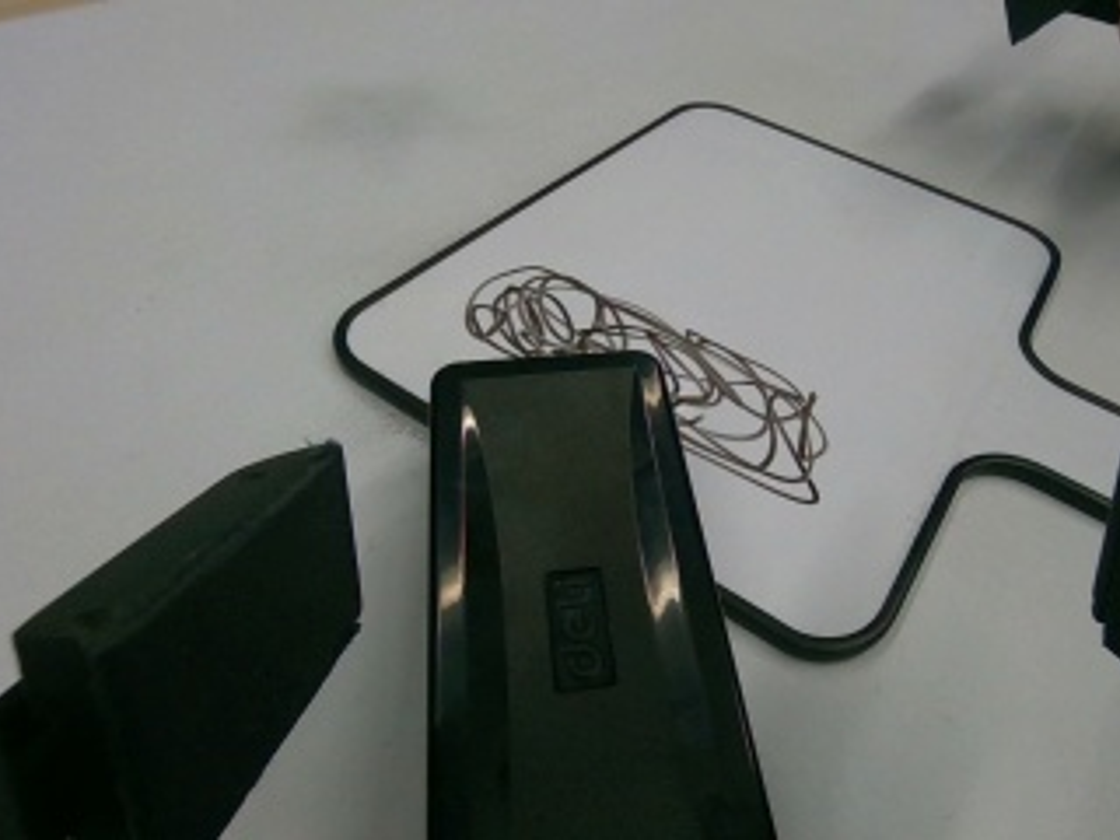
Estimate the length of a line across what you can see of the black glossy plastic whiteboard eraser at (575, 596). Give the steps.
Real size ≈ 4.8 cm
Endpoints: (432, 596), (715, 596)
Size in the image = 715 − 432 = 283 px
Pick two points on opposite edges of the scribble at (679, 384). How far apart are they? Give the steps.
Real size ≈ 11.0 cm
Endpoints: (481, 285), (819, 454)
Size in the image = √((819 − 481)² + (454 − 285)²) = 378 px
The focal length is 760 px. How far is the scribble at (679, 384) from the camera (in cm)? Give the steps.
Depth = focal length × real size ÷ size in the image = 760 × 11.0 ÷ 378 = 22.1 cm
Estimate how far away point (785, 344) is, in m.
0.22
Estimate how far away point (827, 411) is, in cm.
20.6
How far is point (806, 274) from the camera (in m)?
0.25
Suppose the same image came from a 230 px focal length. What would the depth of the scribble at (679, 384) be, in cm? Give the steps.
Depth = focal length × real size ÷ size in the image = 230 × 11.0 ÷ 378 = 6.7 cm
